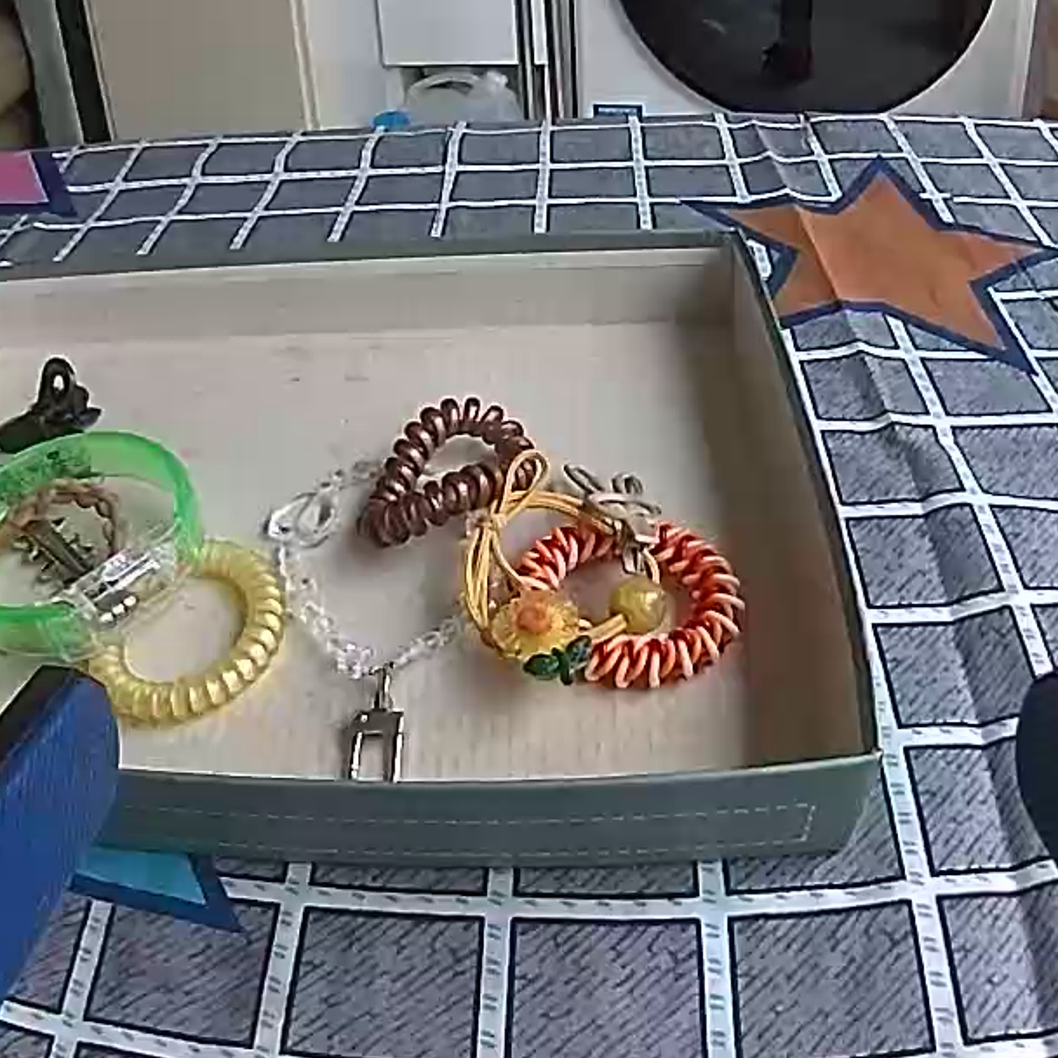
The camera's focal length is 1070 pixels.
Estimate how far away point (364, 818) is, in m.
0.190
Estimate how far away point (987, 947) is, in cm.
18.1
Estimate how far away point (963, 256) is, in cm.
40.7
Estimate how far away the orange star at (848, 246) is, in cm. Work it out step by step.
Real span: about 11.8 cm
Edge pixels: (723, 224), (1008, 275)
Apparent span = sqrt((1008 - 723)^2 + (275 - 224)^2) = 290 px
Distance = focal length * real span / apparent span = 1070 * 11.8 / 290 = 43.5 cm
